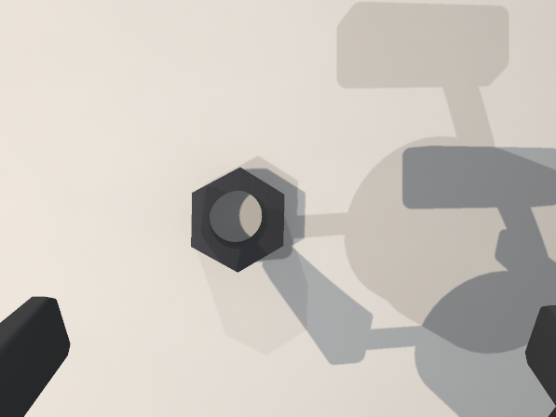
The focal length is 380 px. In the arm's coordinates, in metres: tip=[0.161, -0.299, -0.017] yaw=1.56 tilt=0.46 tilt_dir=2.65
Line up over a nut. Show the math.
Nut: at (250, 246)
Going straight down, the gripper lands at: (256, 258)
Error right in the picture ≈ -0.003 m
Error up in the picture ≈ 0.005 m
Picture right, in the arm's axes = (cos(yaw), sin(yaw)) = (cos(1.56), sin(1.56)) = (0.011, 1.000)
Picture up, in the arm's axes = (-sin(yaw), cos(yaw)) = (-1.000, 0.011)
Move = error right × picture right + error up × picture up = -0.003 × (0.011, 1.000) + 0.005 × (-1.000, 0.011) = (-0.005, -0.003) m
Goal = tip + move = (0.161, -0.299) + (-0.005, -0.003) = (0.156, -0.302) m
Length of the move = √((-0.005)² + (-0.003)²) = 0.006 m
Lined up before the move (within 0.02 m)? 0.006 < 0.02, so yes
